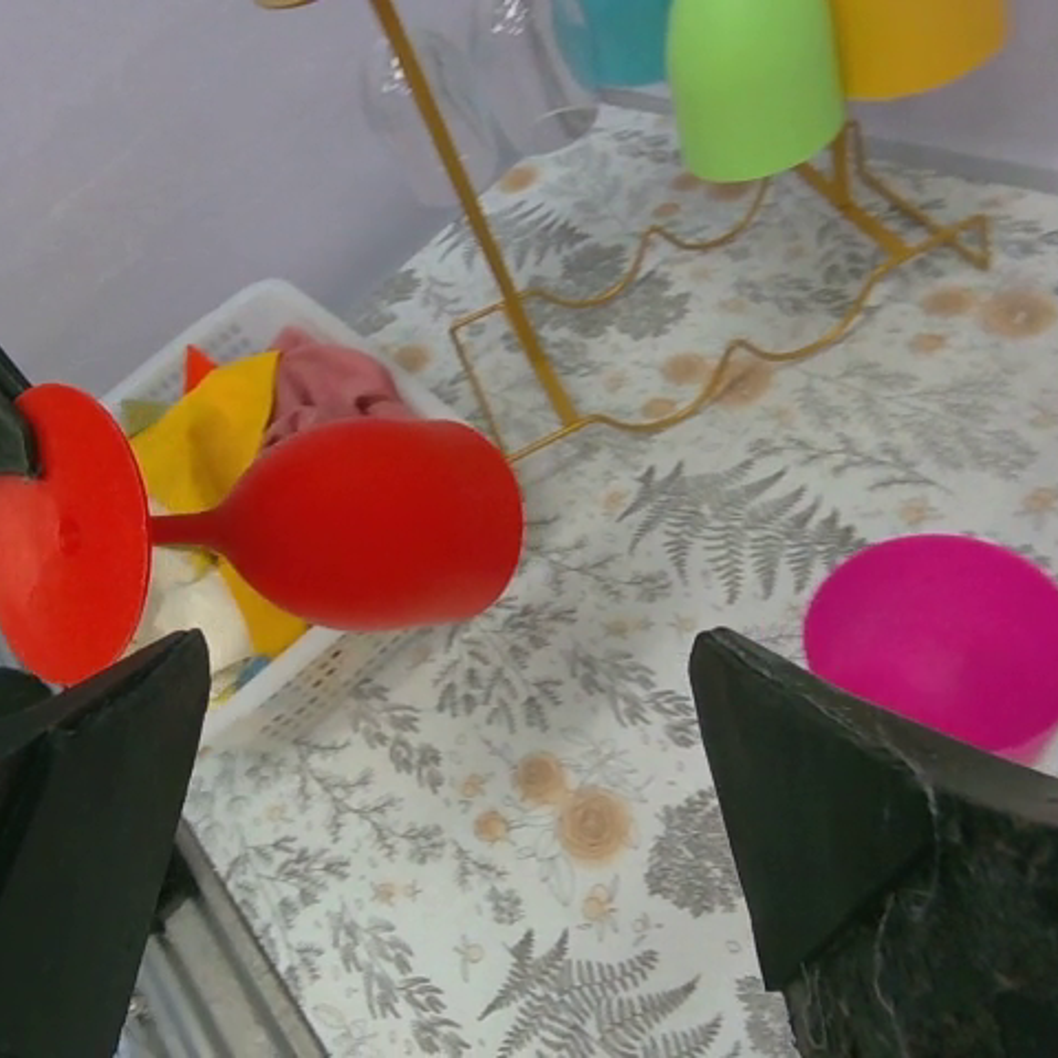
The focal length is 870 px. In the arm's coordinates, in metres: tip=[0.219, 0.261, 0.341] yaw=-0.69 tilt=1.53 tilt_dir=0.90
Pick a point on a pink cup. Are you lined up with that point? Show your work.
Pink cup: at (944, 629)
Where the gripper would land if lowered straight down: (740, 988)
Offset right in the image ~ 0.115 m
Offset up in the image ~ 0.103 m
Image right, in the arm's axes = (cos(yaw), sin(yaw)) = (cos(-0.69), sin(-0.69)) = (0.771, -0.637)
Image up, in the arm's axes = (-sin(yaw), cos(yaw)) = (0.637, 0.771)
Move = offset right * image right + offset up * image up = 0.115 * (0.771, -0.637) + 0.103 * (0.637, 0.771) = (0.154, 0.006) m
Target = tip + move = (0.219, 0.261) + (0.154, 0.006) = (0.373, 0.267) m
Length of the move = sqrt(0.154**2 + 0.006**2) = 0.154 m
Lined up (within 0.02 m)? 0.154 >= 0.02, so no
